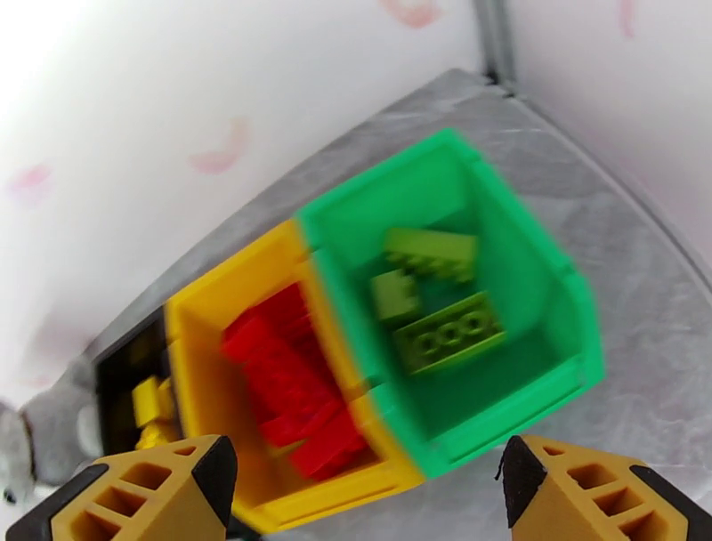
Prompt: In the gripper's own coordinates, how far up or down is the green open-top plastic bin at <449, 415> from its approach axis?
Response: Down: 10.3 cm.

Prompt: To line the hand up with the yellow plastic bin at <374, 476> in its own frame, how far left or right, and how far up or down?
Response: Right: 0.3 cm; down: 10.6 cm.

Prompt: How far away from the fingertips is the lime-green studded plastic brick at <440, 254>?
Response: 17.2 cm.

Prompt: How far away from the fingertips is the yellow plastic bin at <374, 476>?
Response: 12.1 cm.

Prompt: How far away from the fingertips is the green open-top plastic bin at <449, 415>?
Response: 15.5 cm.

